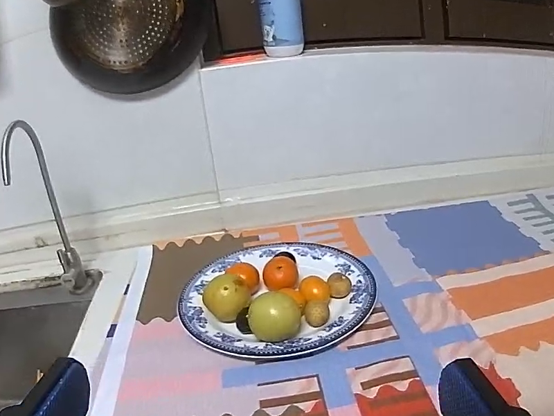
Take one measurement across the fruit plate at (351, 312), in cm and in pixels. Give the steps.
True span ≈ 21.3 cm
Opposite edges: (179, 301), (375, 301)
Apparent span = 375 - 179 = 196 px
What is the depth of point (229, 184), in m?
0.630
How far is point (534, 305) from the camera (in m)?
0.390
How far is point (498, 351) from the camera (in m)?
0.343
